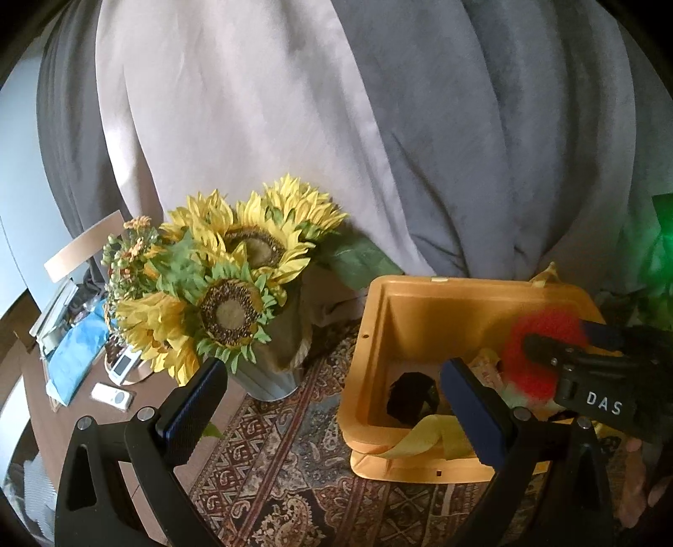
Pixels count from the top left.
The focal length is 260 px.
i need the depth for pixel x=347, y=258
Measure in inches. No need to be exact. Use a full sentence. The estimated depth of pixel x=347, y=258 from the camera is 11 inches.
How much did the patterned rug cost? I can't tell from the photo.
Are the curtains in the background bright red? No, they're grey and pale.
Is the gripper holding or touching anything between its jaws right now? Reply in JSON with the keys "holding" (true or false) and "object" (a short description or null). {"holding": false, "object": null}
